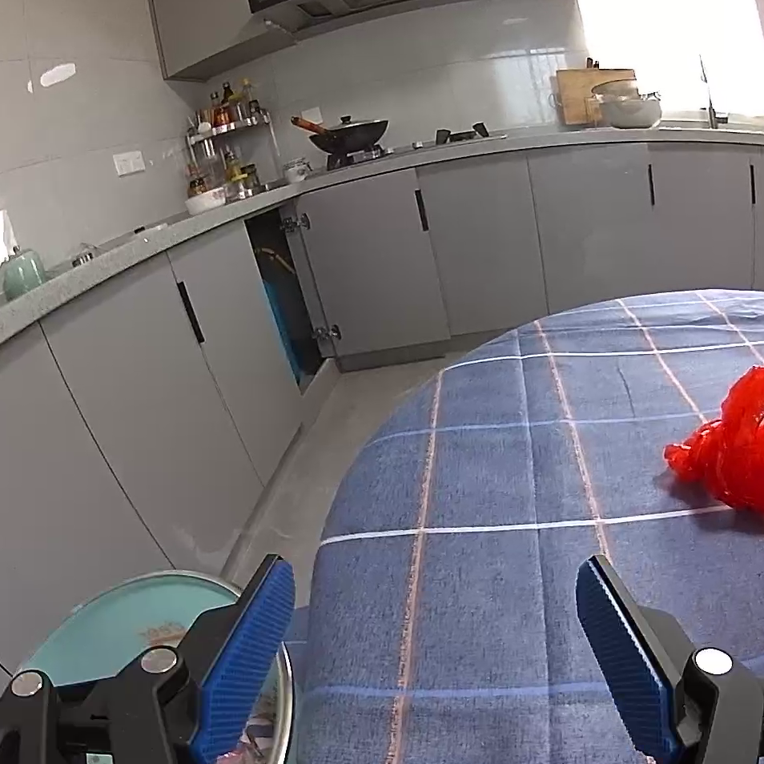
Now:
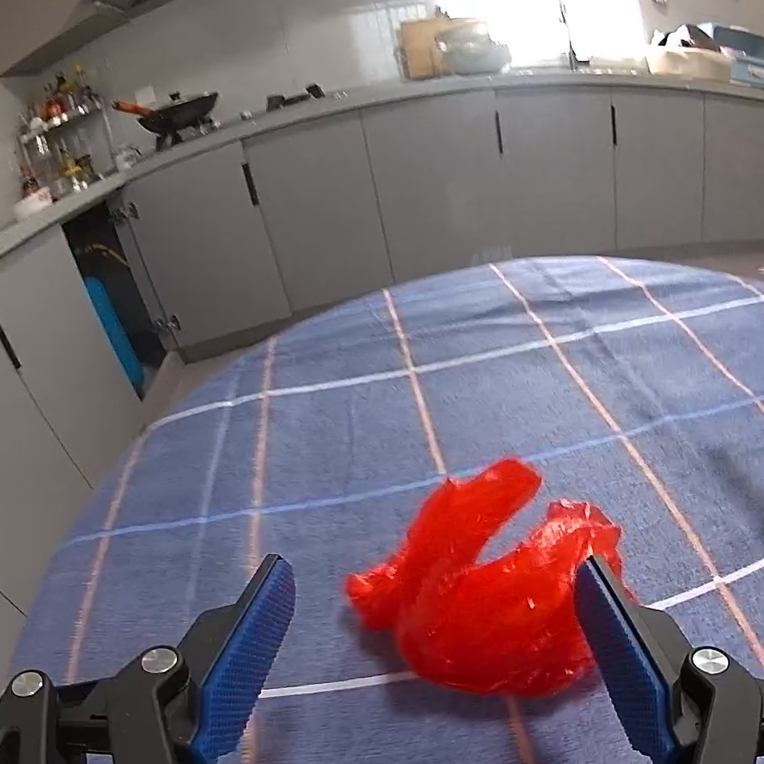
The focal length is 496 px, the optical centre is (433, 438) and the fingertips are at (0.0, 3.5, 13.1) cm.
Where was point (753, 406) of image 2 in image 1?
out of view
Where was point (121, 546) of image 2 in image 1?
[453, 437]
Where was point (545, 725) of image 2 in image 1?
out of view
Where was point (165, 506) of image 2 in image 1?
[487, 415]
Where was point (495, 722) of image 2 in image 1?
out of view
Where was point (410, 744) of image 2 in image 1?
[715, 547]
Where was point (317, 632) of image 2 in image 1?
[638, 489]
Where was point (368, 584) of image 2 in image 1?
[686, 446]
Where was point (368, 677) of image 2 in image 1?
[681, 510]
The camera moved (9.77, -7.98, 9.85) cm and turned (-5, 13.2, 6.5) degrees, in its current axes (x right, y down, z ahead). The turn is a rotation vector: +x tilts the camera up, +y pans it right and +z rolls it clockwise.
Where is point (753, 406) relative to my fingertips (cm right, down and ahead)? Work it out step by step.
Match in image 1: out of view, so can't triangulate
Depth ≈ 23.3 cm
Right of the camera ≈ 17.8 cm
Down from the camera ≈ -1.8 cm
From the fingertips = (right, down, depth) − fingertips = (17.8, -1.8, 23.3) − (0.0, 3.5, 13.1) = (17.8, -5.3, 10.2) cm
Between the fingers? no
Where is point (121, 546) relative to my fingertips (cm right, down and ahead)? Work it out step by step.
Match in image 1: (453, 437)
Lens distortion: too large to triangulate
Depth ≈ 21.3 cm
Right of the camera ≈ -16.0 cm
Down from the camera ≈ 5.5 cm
From the fingertips = (right, down, depth) − fingertips = (-16.0, 5.5, 21.3) − (0.0, 3.5, 13.1) = (-16.0, 2.0, 8.2) cm
Between the fingers? no
